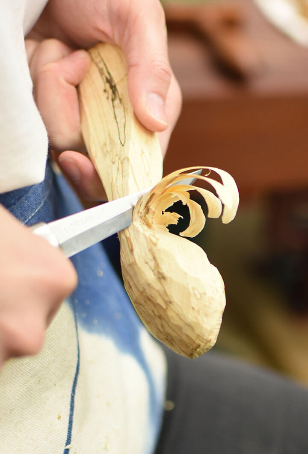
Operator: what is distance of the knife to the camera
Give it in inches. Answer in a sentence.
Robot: The knife sits about 14.0 inches away.
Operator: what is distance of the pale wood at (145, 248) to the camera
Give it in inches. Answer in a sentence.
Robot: The pale wood at (145, 248) sits about 14.2 inches away.
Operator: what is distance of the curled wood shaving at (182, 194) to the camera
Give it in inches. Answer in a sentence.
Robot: The curled wood shaving at (182, 194) sits about 14.6 inches away.
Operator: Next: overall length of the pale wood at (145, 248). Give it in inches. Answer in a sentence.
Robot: It's 6.8 inches long.
